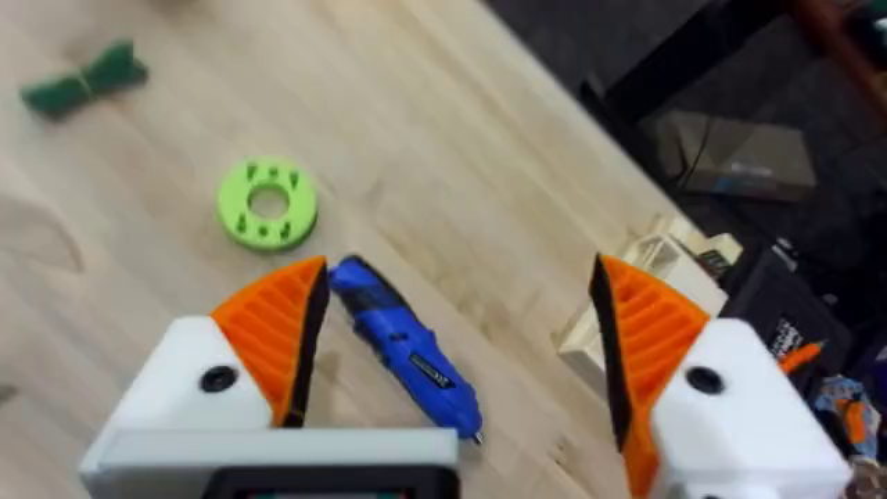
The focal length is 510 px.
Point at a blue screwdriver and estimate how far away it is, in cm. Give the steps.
Location: (390, 326)
Edge pixels: (338, 267), (481, 434)
Apparent size = sqrt((481 - 338)^2 + (434 - 267)^2) = 220 px
True size: about 20.4 cm
Distance from the camera = focal length * true size / apparent size = 510 * 20.4 / 220 = 47.3 cm
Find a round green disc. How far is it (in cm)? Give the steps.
Location: (269, 234)
Edge pixels: (218, 203), (316, 203)
Apparent size = 316 - 218 = 98 px
True size: about 8.7 cm
Distance from the camera = focal length * true size / apparent size = 510 * 8.7 / 98 = 45.3 cm
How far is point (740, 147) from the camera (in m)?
1.866
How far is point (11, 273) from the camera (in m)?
0.413
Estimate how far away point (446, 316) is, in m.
0.527
